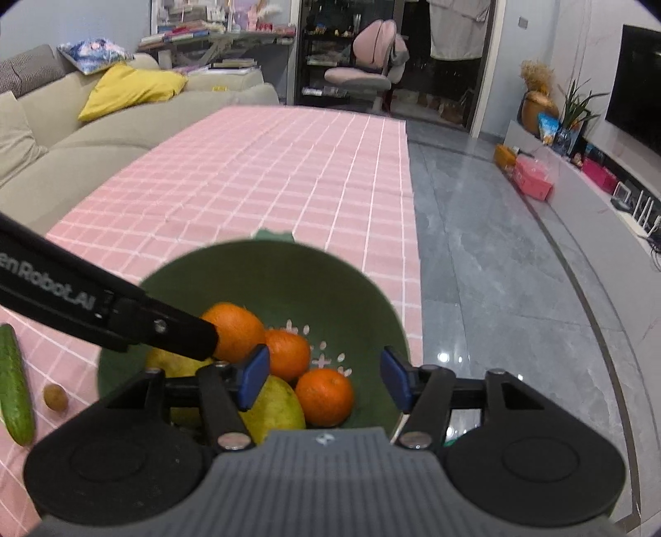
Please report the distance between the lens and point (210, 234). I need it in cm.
36.9 centimetres.
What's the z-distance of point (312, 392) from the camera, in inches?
7.7 inches.
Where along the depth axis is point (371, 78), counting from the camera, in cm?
174.8 centimetres.
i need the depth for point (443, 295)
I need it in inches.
35.4 inches.
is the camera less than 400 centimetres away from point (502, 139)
Yep.
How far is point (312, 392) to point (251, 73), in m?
1.611 metres.
